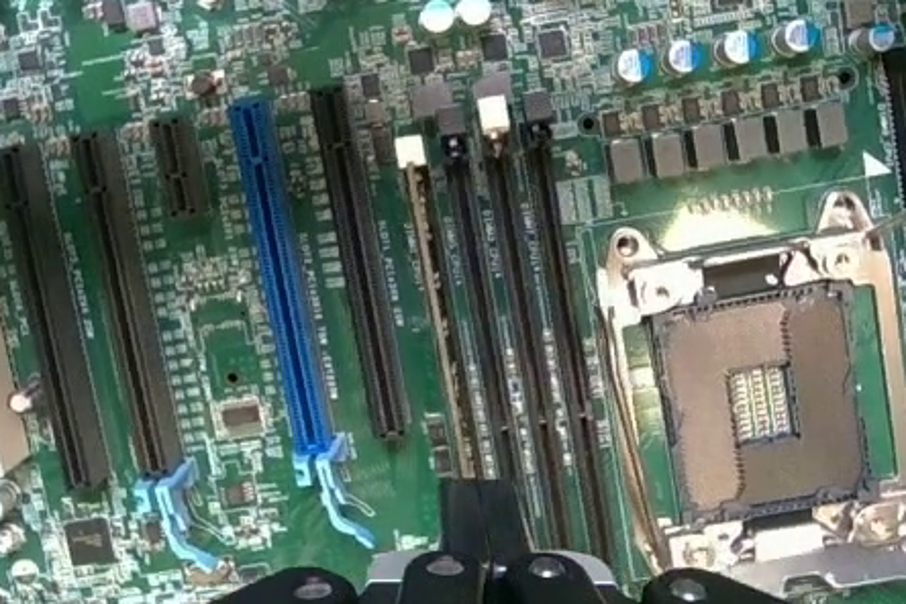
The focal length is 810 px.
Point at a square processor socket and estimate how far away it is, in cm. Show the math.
Position in the image: (753, 374)
Edge pixels: (745, 301), (780, 510)
Apparent size = √((780 - 745)² + (510 - 301)²) = 212 px
Real size ≈ 5.7 cm
Distance = focal length · real size / apparent size = 810 · 5.7 / 212 = 21.8 cm
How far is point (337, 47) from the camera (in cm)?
20.7
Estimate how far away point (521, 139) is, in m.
0.206
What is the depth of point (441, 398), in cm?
21.2
